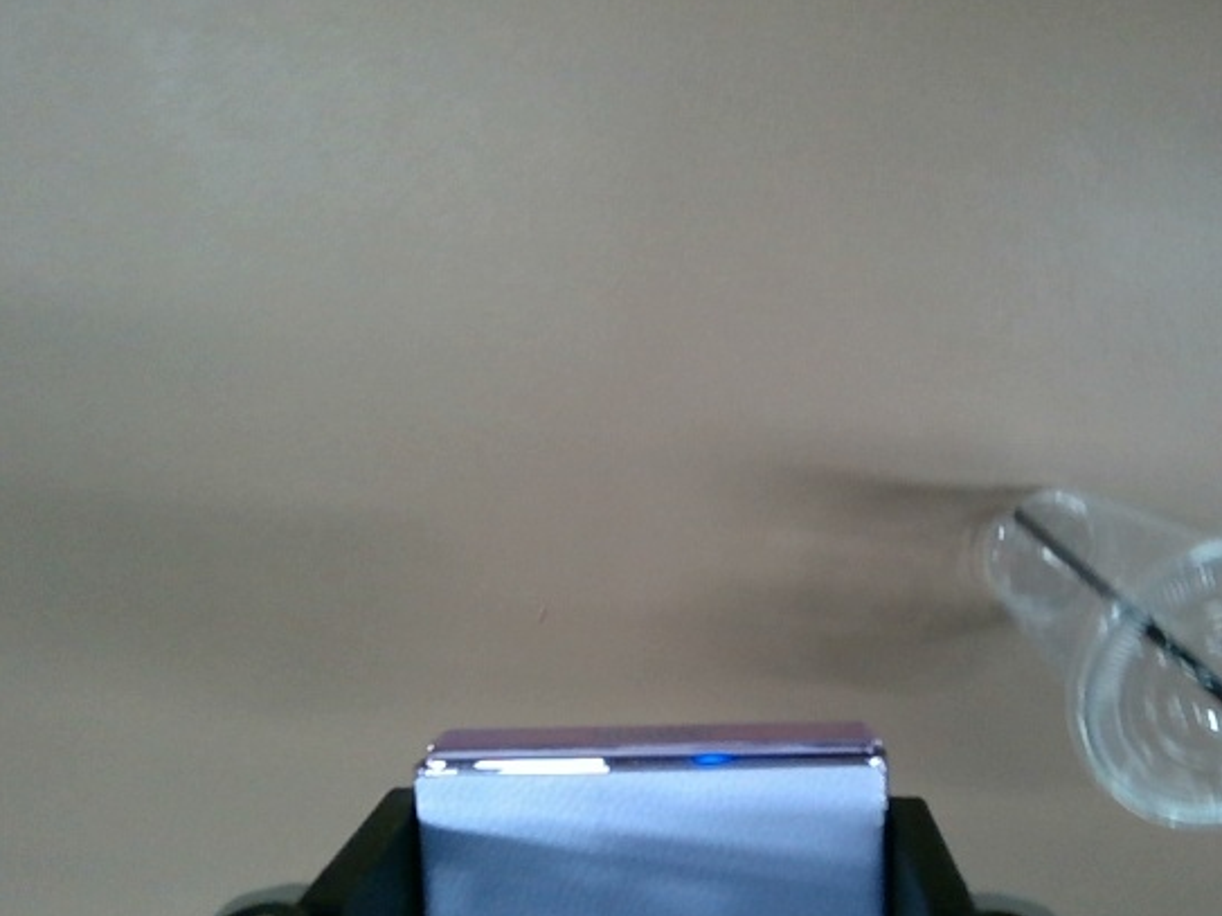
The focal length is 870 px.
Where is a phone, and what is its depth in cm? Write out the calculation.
Location: (656, 885)
Edges: (427, 887), (884, 882)
Size in pixels = √((884 - 427)² + (887 - 882)²) = 457 px
Physical size ≈ 7.1 cm
Depth = focal length · physical size / size in pixels = 870 · 7.1 / 457 = 13.5 cm
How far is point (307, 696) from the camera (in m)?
0.403
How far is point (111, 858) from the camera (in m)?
0.417
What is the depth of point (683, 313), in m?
0.371
